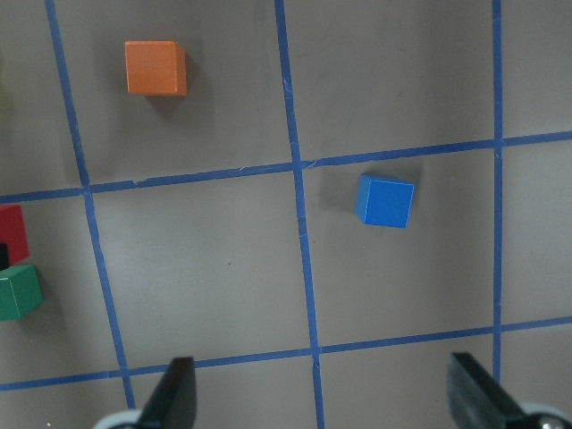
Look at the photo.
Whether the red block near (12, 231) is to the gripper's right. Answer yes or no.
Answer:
no
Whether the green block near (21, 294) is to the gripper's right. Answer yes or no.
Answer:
no
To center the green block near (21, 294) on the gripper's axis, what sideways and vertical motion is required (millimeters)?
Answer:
Move the gripper 317 millimeters to the left and 67 millimeters down.
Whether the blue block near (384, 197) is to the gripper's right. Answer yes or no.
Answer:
yes
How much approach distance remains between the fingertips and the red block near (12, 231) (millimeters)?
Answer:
Roughly 238 millimeters ahead of the tips.
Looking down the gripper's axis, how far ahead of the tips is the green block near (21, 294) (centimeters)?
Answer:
About 30.4 centimeters along the axis.
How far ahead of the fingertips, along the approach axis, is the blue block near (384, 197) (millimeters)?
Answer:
The blue block near (384, 197) is 297 millimeters ahead.
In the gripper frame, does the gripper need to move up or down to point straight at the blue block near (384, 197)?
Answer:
In the gripper frame, pointing straight at the blue block near (384, 197) requires the gripper to move up.
